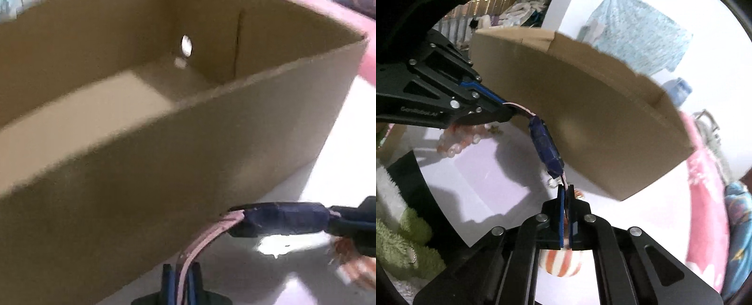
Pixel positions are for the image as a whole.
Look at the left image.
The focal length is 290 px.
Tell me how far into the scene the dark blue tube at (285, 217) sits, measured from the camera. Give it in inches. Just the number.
5.1
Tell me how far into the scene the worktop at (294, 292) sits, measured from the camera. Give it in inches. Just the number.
5.9
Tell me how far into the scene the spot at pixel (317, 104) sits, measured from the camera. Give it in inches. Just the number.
6.0
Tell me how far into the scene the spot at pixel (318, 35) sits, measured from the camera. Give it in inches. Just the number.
6.9
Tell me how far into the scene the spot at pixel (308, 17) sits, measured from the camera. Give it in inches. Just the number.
6.9
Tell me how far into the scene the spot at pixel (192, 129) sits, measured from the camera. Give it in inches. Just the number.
3.9
